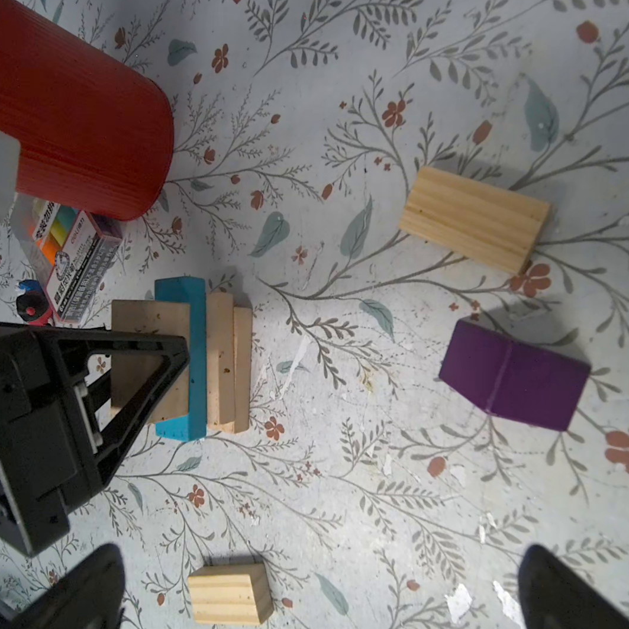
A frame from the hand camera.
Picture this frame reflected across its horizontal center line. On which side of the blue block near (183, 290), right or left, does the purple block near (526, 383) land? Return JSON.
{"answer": "right"}

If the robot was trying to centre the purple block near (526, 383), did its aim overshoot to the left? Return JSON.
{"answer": "yes"}

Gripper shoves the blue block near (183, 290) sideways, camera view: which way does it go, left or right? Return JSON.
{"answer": "left"}

